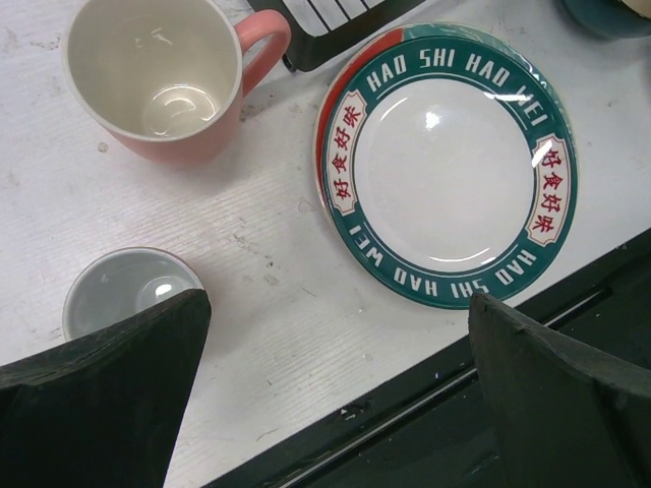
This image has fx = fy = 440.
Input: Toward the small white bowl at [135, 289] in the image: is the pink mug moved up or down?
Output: down
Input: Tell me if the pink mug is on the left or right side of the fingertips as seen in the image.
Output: left
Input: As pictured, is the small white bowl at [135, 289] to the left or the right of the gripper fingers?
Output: left
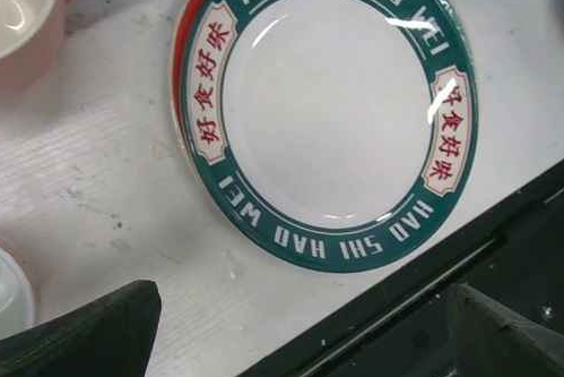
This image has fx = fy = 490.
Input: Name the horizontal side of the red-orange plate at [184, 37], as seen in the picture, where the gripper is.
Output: right
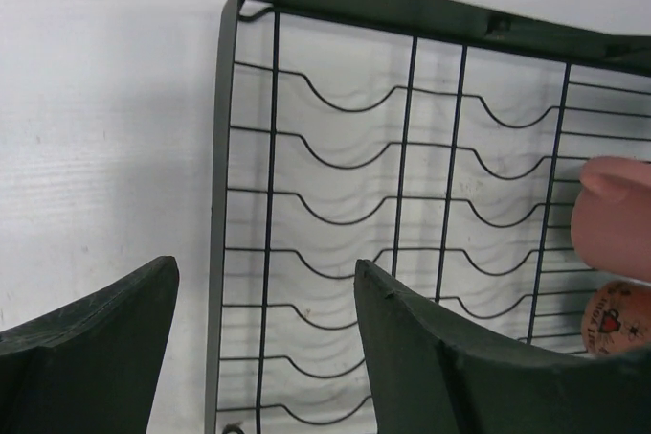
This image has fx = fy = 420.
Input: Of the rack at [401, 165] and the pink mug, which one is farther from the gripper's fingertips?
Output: pink mug
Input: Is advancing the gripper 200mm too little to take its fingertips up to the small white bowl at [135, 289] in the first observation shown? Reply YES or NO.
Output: NO
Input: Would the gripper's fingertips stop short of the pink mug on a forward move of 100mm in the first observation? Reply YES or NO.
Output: YES
